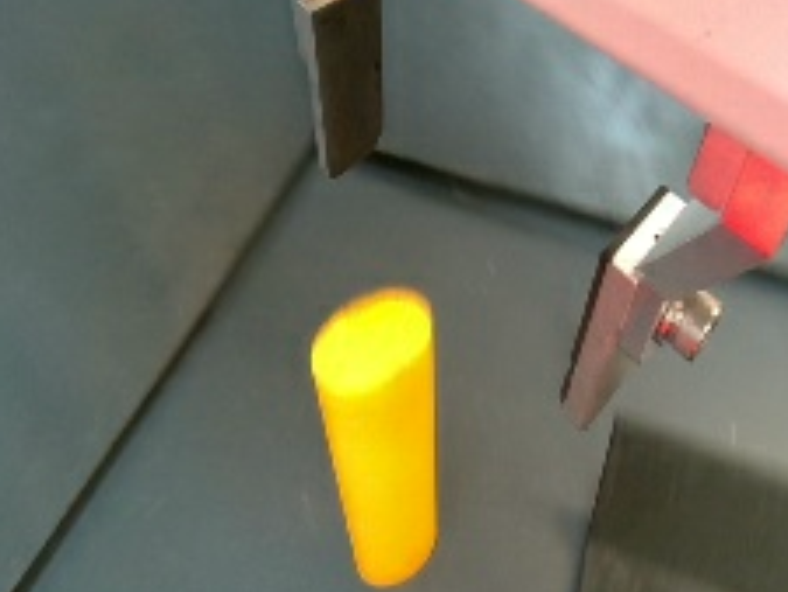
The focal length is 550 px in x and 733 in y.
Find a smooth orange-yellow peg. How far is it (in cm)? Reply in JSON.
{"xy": [372, 362], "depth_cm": 14.6}
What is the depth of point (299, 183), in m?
0.345
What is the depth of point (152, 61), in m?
0.282
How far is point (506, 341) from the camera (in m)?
0.279
